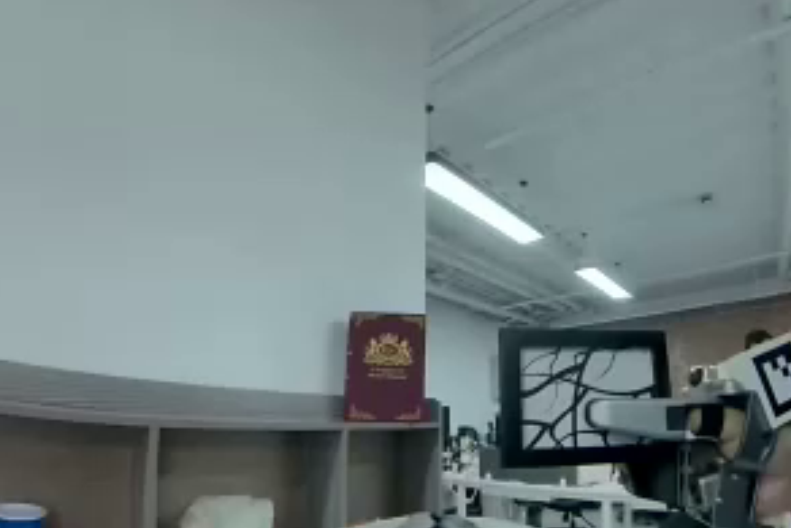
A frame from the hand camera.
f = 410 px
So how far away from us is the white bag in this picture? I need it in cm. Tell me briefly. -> 52.4 cm.
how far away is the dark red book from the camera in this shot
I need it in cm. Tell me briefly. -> 83.4 cm.
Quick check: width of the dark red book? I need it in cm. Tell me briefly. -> Best guess: 15.5 cm.
